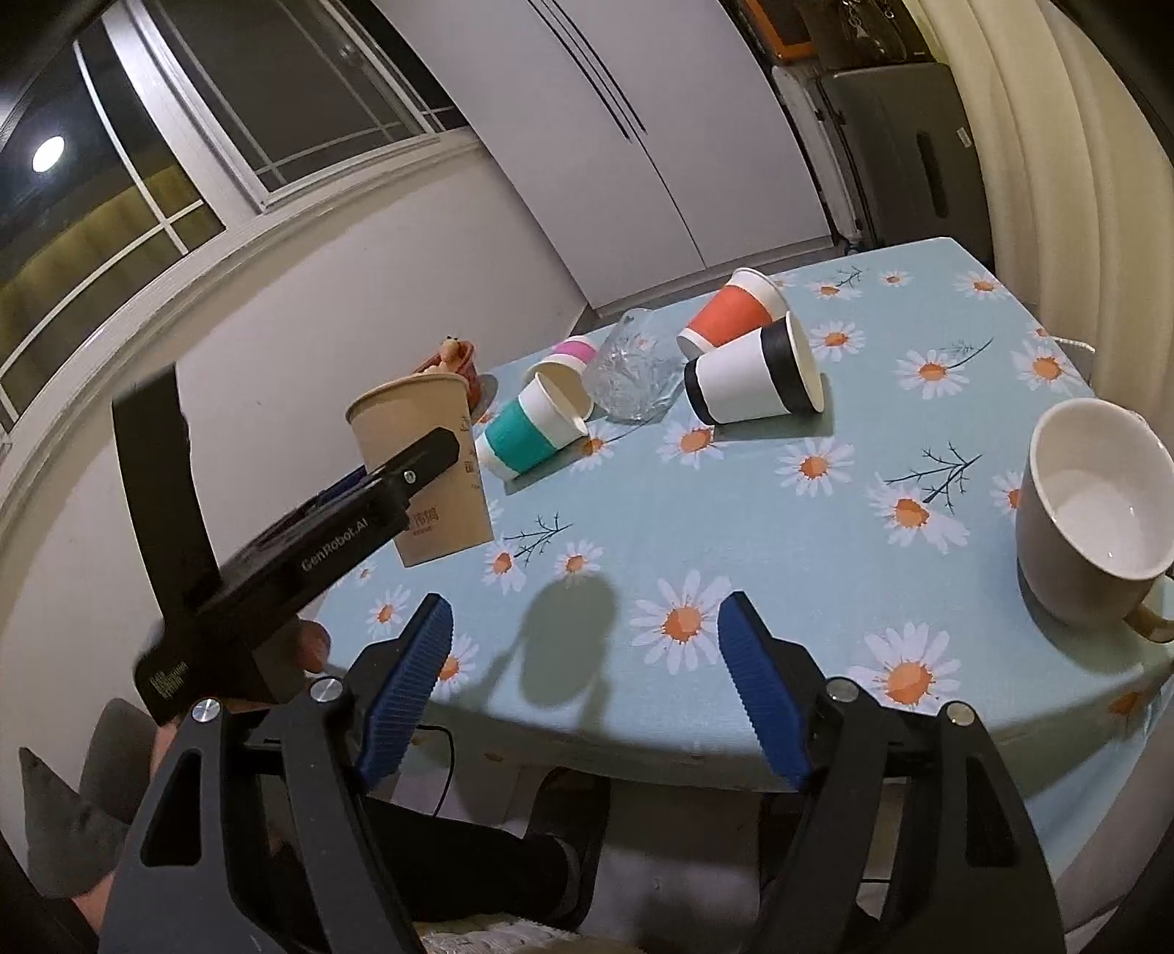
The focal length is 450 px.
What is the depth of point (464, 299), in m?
1.191
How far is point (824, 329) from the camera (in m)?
0.352
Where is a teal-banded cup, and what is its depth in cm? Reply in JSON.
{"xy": [540, 422], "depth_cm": 39.3}
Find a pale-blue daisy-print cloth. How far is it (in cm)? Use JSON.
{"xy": [866, 521], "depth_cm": 22.2}
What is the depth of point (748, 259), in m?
1.409
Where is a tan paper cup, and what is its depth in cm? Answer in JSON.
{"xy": [393, 415], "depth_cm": 19.8}
